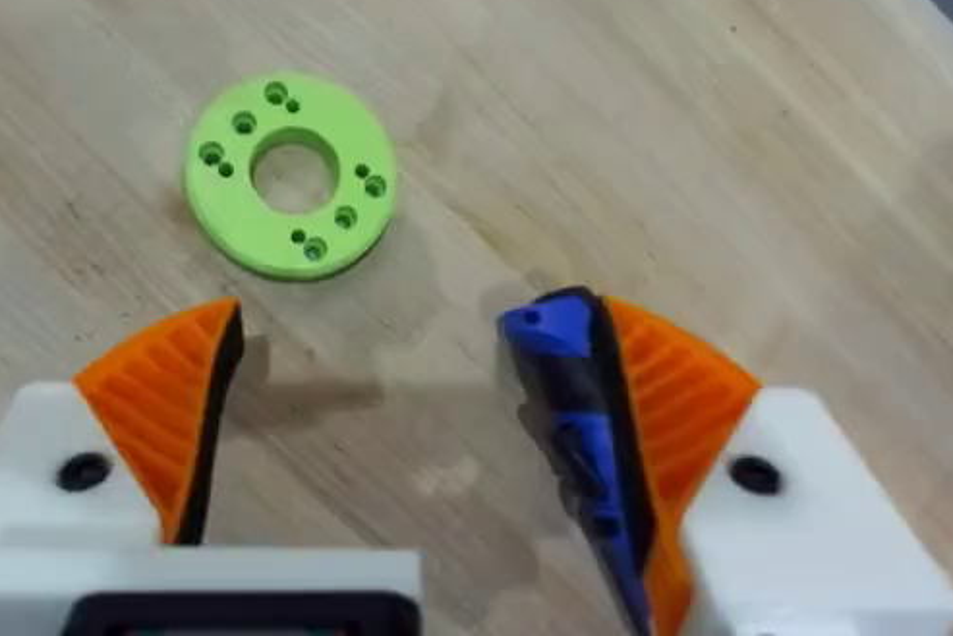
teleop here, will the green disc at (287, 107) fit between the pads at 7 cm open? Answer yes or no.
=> No
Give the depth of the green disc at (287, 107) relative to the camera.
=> 0.305 m
